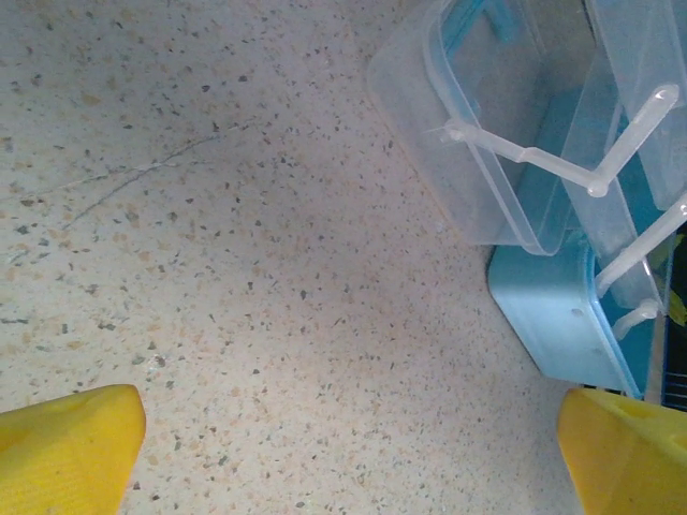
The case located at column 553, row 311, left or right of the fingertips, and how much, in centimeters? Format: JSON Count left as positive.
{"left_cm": -14}
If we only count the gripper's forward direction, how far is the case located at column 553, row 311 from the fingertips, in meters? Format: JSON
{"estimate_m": 0.17}
